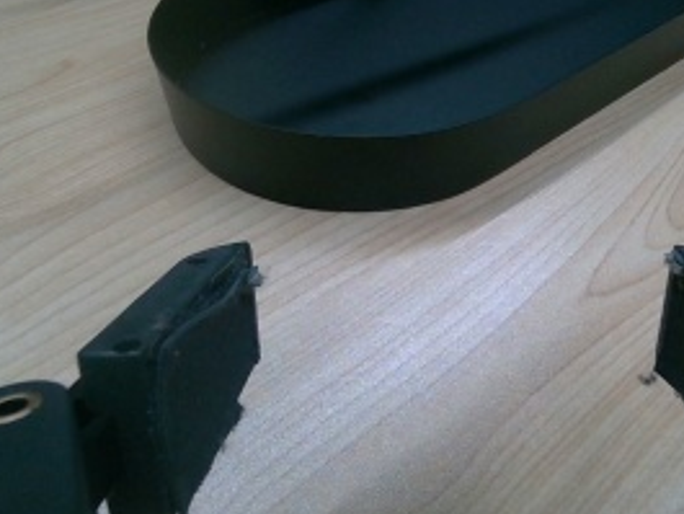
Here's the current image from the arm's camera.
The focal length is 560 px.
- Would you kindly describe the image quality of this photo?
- The photo is somewhat soft and grainy, with fairly dim lighting.
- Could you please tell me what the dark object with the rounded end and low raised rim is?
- A black tray
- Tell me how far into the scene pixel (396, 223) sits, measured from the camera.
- About 7.2 inches.
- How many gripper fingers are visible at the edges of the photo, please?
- Two gripper fingers
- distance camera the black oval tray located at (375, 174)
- I'd estimate 6.9 inches.
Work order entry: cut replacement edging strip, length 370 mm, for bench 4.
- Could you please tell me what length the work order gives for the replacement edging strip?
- The work order gives a length of 370 mm for the edging strip.
